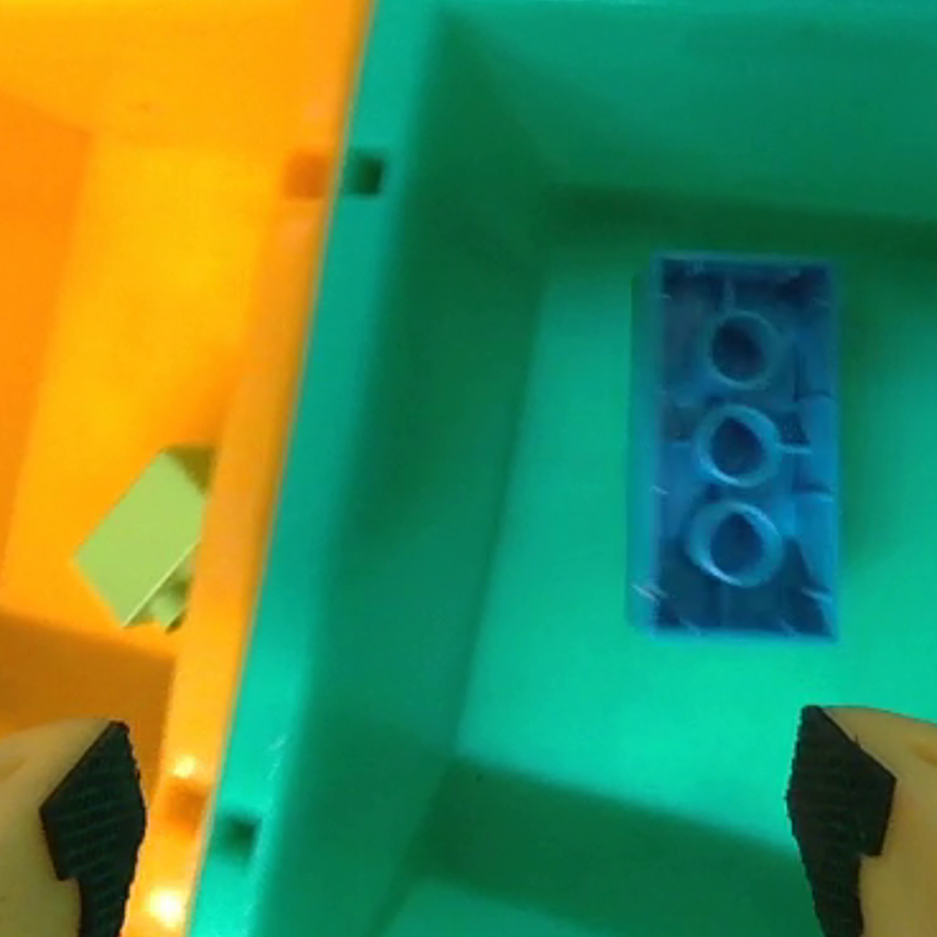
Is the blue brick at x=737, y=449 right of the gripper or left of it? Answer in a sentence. The blue brick at x=737, y=449 is positioned to the gripper's right.
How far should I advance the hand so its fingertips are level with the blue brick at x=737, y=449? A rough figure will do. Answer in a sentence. Along the gripper's pointing direction, the blue brick at x=737, y=449 lies ahead of the fingertips by 0.07 meters.
